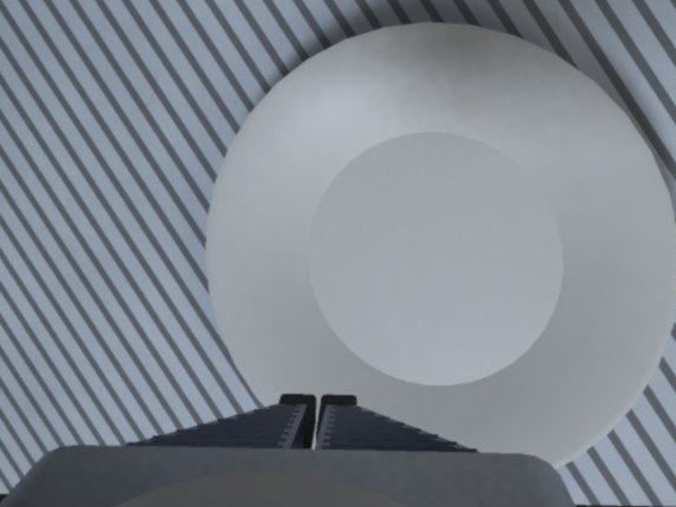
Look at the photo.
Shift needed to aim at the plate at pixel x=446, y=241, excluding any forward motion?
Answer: right by 4.1 cm / up by 1.6 cm
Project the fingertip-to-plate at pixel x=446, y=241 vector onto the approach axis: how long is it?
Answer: 11.2 cm
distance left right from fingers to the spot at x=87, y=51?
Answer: left by 10.7 cm
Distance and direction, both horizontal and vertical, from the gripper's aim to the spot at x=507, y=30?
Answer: right by 6.2 cm / up by 9.4 cm
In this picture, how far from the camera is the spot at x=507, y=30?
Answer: 26.4 cm
